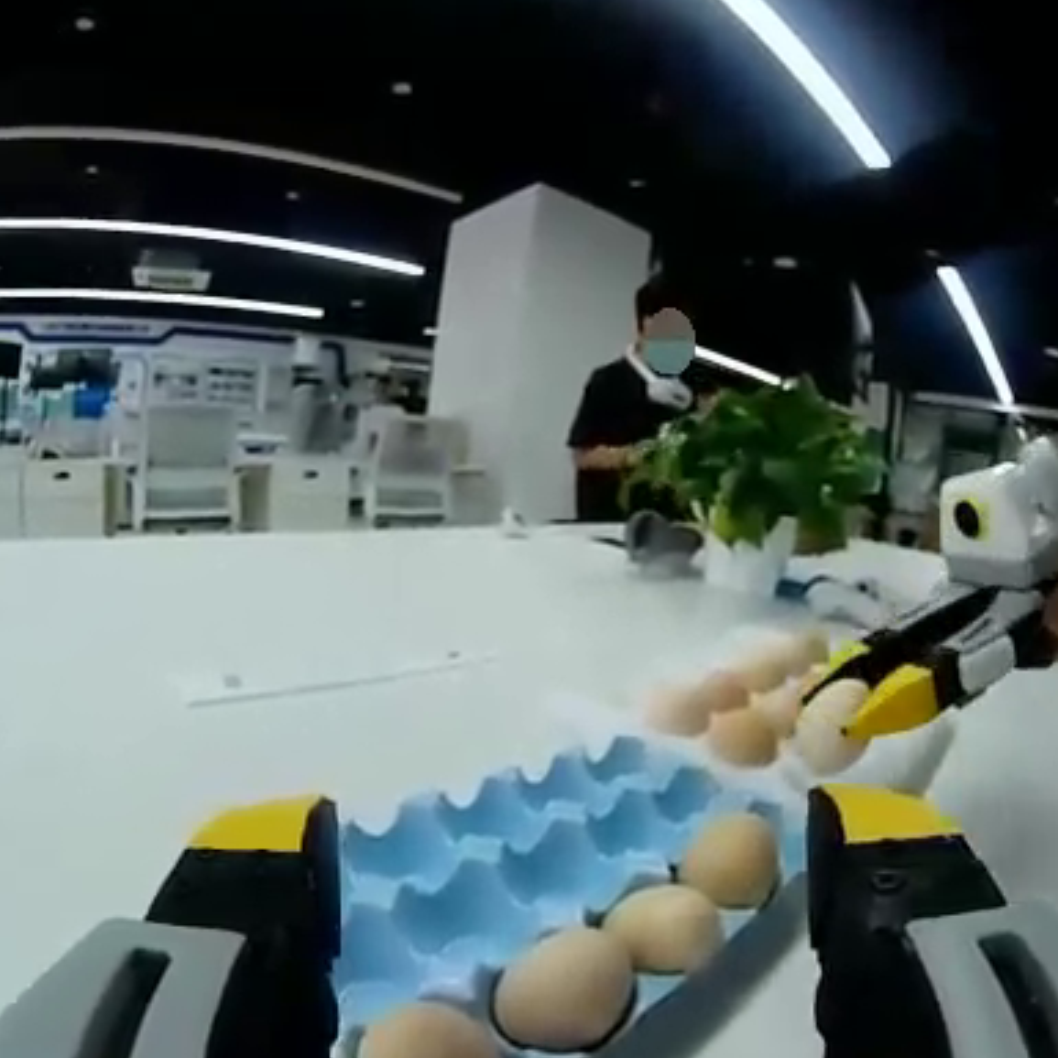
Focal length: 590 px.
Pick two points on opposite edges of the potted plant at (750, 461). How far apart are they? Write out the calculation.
Actual size ≈ 25.0 cm
Edges: (701, 406), (812, 532)
Size in pixels = √((812 − 701)² + (532 − 406)²) = 168 px
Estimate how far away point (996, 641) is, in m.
0.225
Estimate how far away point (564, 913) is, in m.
0.175
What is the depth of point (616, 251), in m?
3.560
